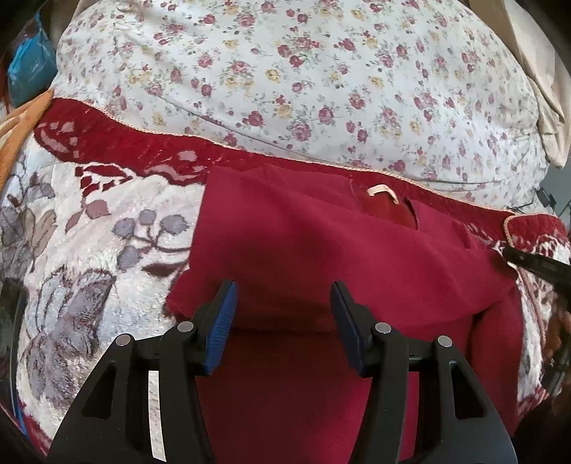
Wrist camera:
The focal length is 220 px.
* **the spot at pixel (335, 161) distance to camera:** 34.1 centimetres
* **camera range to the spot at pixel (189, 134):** 31.4 centimetres
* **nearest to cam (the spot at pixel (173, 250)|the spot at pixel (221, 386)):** the spot at pixel (221, 386)
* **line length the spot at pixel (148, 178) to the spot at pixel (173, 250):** 10.7 centimetres
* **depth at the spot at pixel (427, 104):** 29.3 centimetres
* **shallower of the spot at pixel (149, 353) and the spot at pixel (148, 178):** the spot at pixel (149, 353)
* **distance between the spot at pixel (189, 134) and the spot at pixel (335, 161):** 24.7 centimetres
